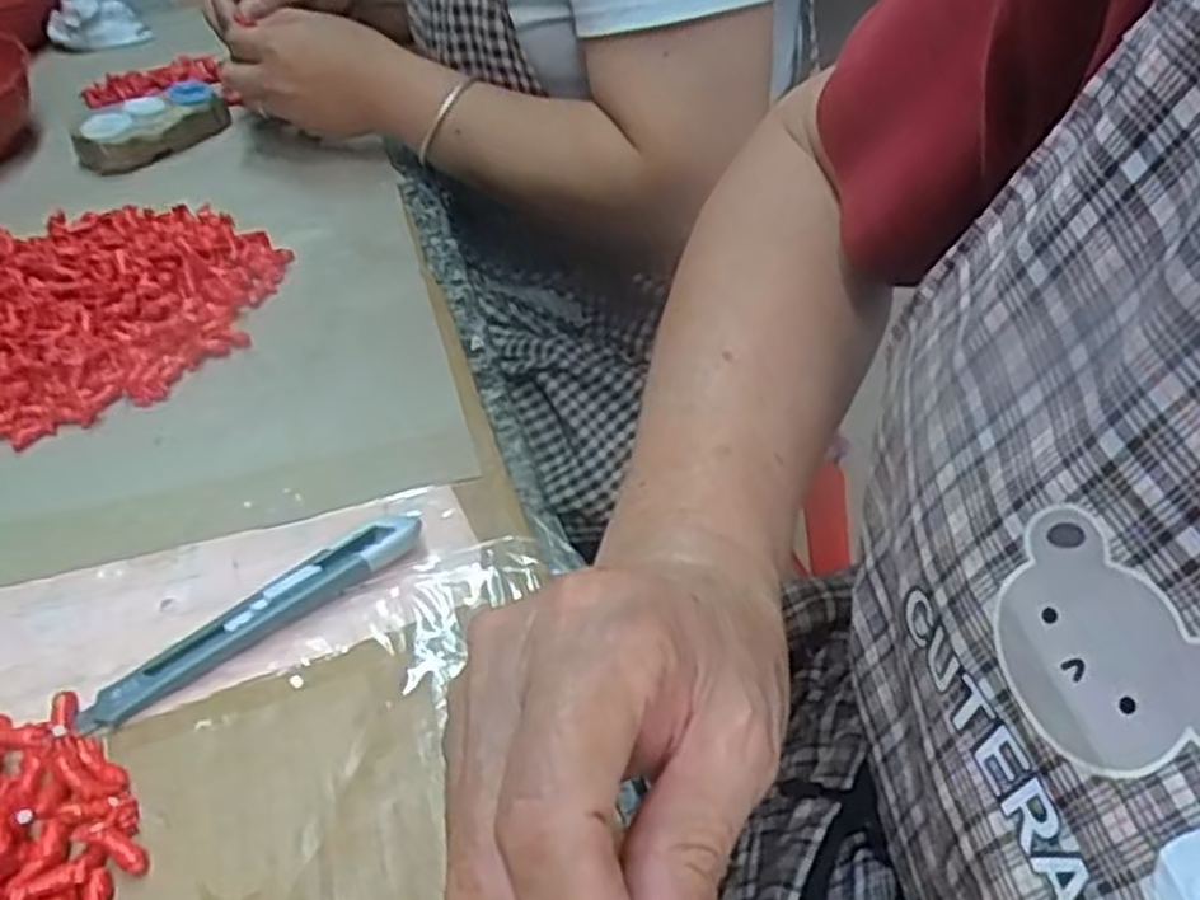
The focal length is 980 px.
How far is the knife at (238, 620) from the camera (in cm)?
34.3
